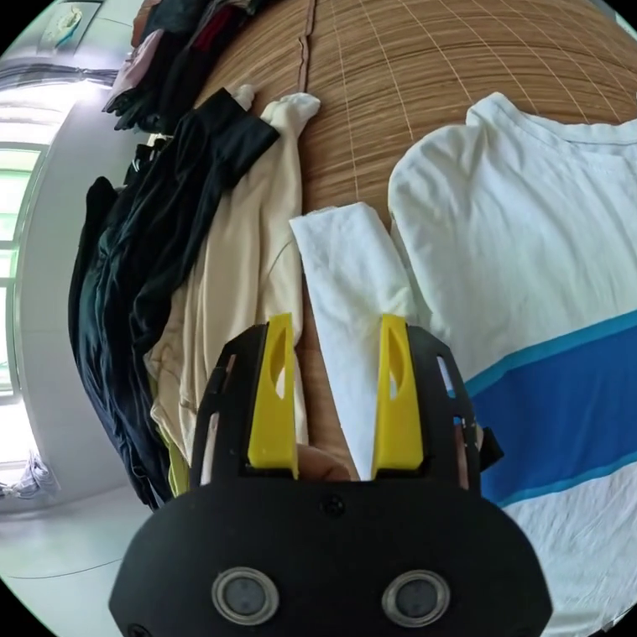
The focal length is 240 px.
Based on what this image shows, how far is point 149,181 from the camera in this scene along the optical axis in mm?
316

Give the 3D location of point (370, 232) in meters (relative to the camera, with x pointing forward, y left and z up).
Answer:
(0.153, -0.035, 0.060)

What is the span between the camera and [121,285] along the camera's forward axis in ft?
1.016

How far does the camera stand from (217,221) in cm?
26.7

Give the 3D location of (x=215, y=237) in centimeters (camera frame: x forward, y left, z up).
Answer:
(26.7, 12.8, 10.0)

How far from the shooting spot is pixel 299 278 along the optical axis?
9.20 inches

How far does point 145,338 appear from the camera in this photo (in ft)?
0.985

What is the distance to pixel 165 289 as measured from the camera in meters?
0.282

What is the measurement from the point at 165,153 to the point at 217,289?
319mm

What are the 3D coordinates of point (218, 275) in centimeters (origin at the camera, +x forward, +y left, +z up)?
(26.5, 11.9, 5.1)

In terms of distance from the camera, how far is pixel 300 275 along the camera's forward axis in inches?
9.21

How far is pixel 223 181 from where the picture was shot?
254 mm

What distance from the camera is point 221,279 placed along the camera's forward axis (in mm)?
265
